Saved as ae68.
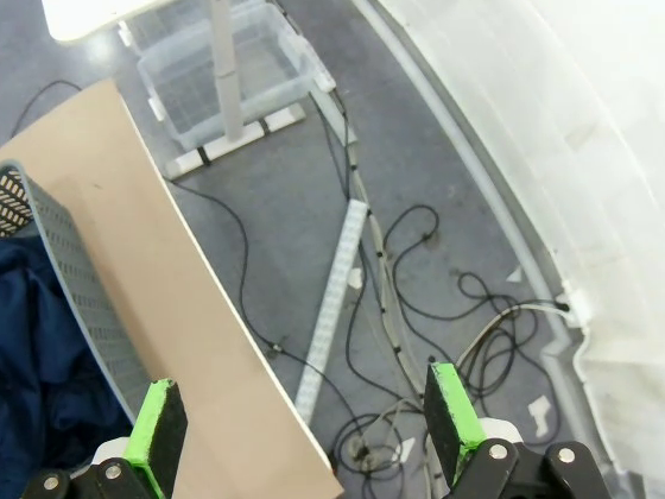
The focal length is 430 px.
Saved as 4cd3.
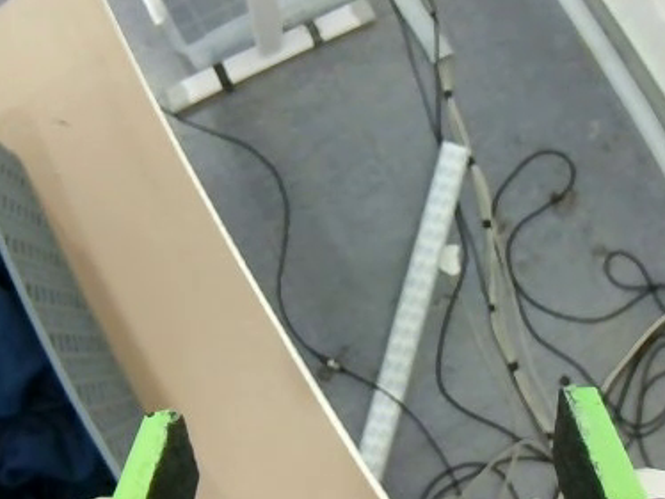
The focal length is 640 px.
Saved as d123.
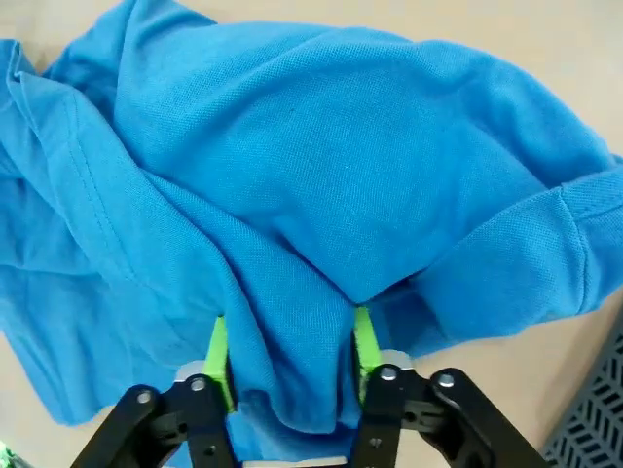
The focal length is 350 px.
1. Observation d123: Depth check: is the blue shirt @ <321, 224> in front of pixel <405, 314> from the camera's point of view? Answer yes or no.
yes
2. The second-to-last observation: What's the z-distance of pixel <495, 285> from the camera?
Pixel <495, 285> has a depth from the camera of 1.36 m.
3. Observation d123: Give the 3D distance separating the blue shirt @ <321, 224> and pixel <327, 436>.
The actual distance between the blue shirt @ <321, 224> and pixel <327, 436> is close to 0.08 m.
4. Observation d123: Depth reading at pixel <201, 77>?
Pixel <201, 77> sits 0.11 m from the camera.
